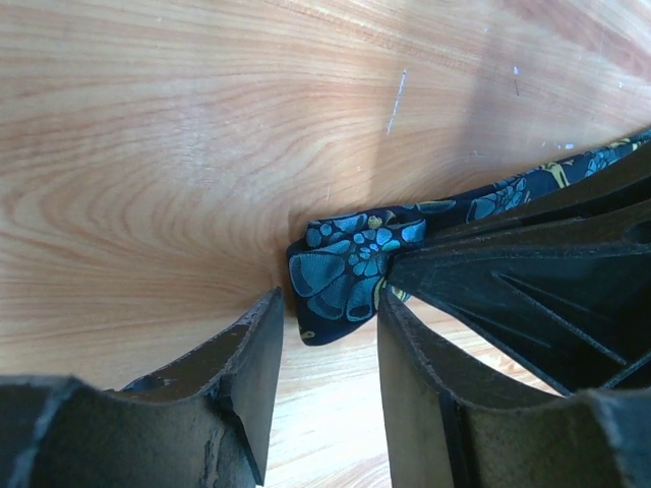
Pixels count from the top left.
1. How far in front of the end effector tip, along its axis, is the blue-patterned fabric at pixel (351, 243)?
roughly 0.015 m
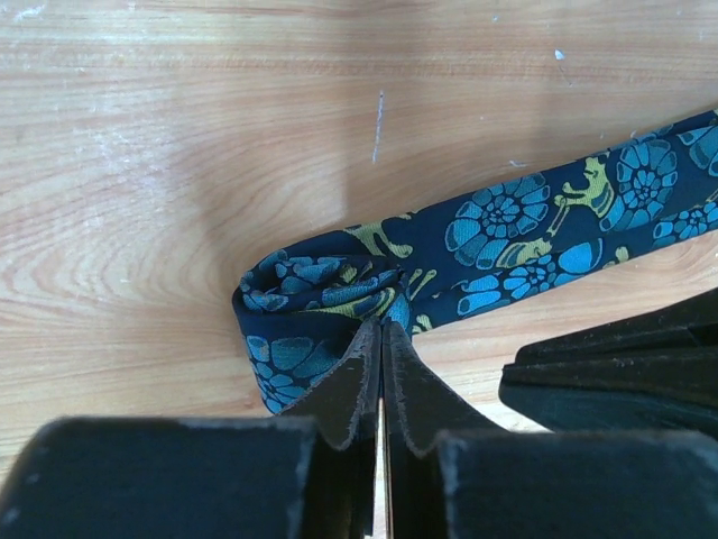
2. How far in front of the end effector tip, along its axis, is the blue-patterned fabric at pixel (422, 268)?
roughly 0.028 m
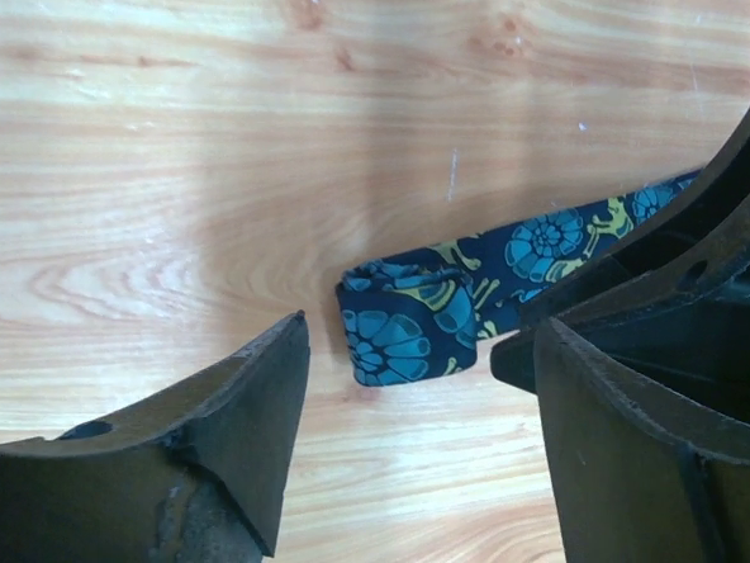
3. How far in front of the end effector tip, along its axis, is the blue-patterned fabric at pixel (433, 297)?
roughly 0.042 m
